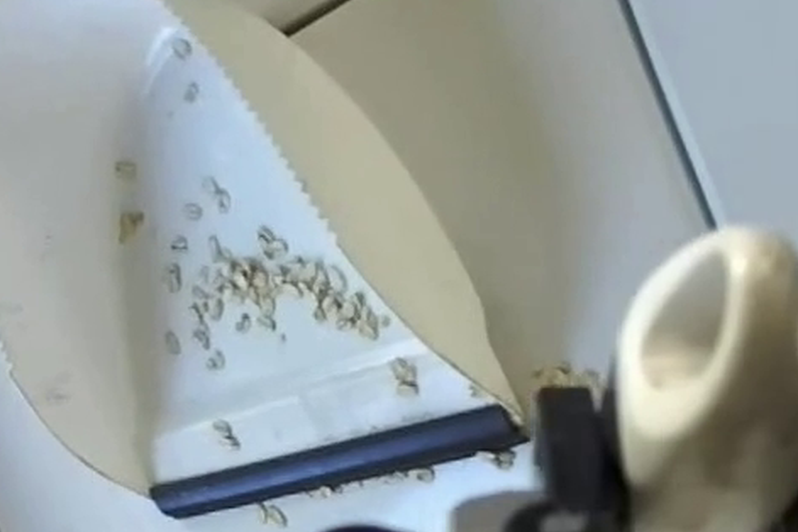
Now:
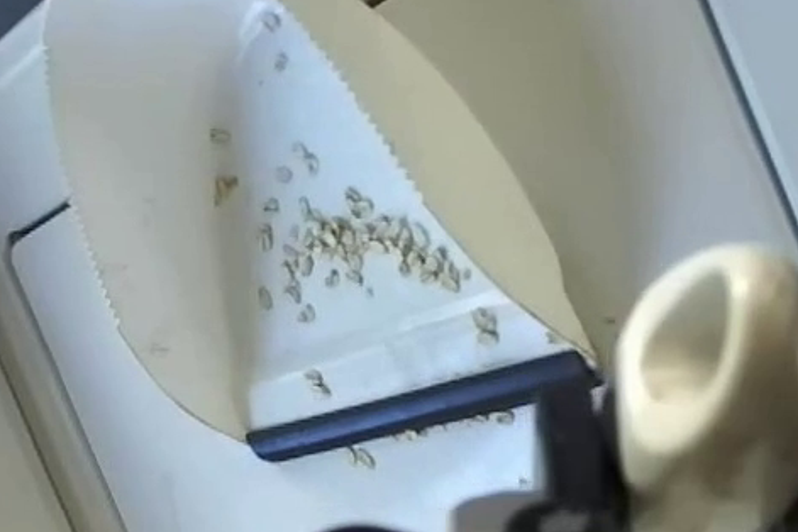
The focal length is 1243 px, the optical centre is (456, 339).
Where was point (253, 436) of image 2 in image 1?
[158, 490]
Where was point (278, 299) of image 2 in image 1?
[186, 344]
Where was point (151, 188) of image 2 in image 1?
[49, 224]
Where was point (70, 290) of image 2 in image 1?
out of view
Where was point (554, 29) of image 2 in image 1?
[480, 63]
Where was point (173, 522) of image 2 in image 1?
out of view
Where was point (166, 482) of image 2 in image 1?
out of view
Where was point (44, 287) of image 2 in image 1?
out of view
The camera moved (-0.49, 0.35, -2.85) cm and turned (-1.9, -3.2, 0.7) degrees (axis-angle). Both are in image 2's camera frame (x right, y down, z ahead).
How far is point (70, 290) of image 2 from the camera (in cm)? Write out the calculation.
Match in image 1: out of view, so can't triangulate
Depth: about 65.4 cm
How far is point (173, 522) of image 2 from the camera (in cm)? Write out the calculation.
Match in image 1: out of view, so can't triangulate
Depth: about 64.6 cm
